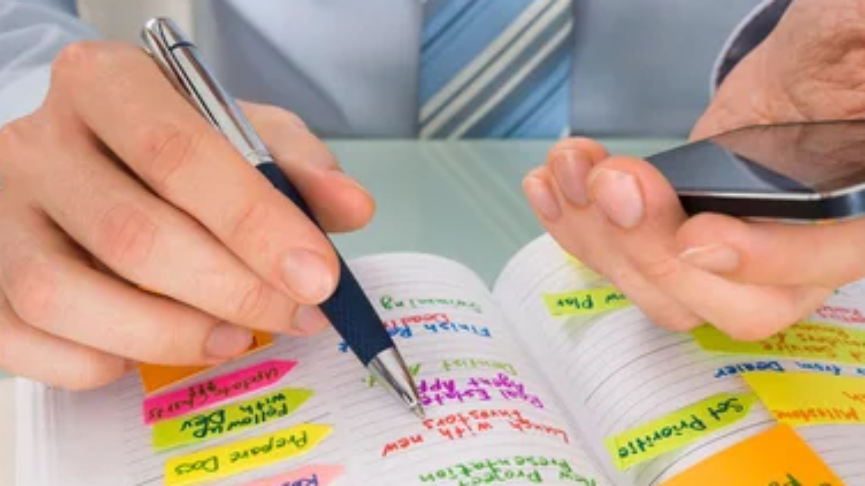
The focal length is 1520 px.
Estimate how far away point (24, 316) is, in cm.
40.4
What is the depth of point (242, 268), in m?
0.391
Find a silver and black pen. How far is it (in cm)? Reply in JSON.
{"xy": [258, 155], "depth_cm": 41.3}
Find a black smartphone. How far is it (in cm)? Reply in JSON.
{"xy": [852, 160], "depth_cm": 38.2}
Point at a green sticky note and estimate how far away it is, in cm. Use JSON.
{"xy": [820, 346], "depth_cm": 45.2}
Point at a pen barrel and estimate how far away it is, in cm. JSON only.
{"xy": [346, 291], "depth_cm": 40.7}
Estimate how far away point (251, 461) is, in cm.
39.6
